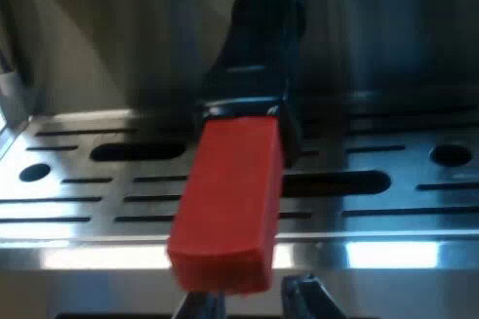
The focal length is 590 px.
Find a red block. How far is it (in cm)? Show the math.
Pixel: (220, 241)
Edges: (181, 198), (278, 209)
Apparent span = √((278 − 181)² + (209 − 198)²) = 98 px
Real span ≈ 2.2 cm
Depth = focal length × real span / apparent span = 590 × 2.2 / 98 = 13.2 cm
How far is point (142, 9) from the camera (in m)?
0.33
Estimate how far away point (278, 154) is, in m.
0.15
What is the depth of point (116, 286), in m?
0.28
